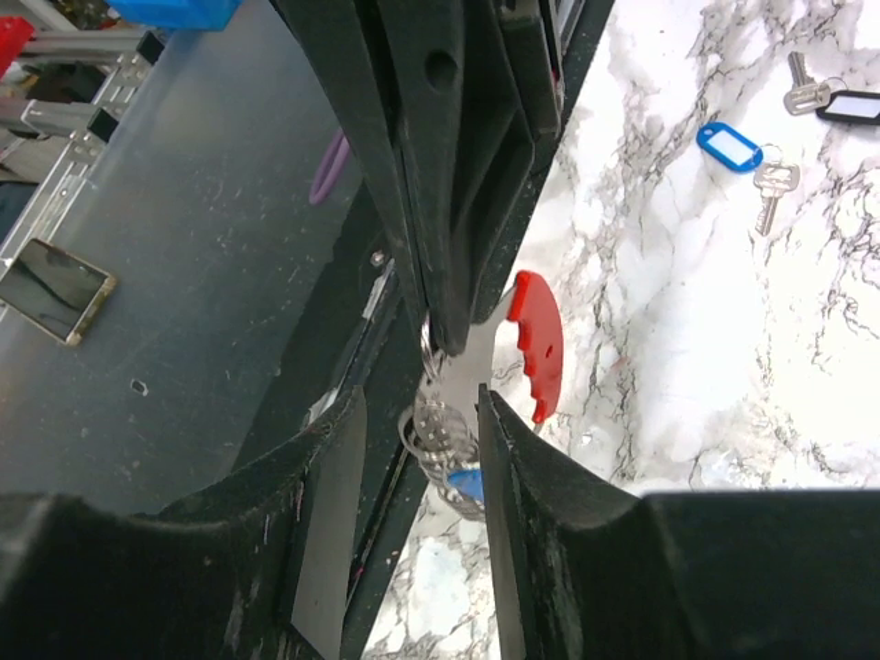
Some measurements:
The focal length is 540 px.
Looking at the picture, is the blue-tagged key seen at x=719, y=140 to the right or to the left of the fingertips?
right
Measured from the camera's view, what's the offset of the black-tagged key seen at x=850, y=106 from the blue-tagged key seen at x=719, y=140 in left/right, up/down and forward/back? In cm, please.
right by 6.7, up by 1.1, back by 2.9
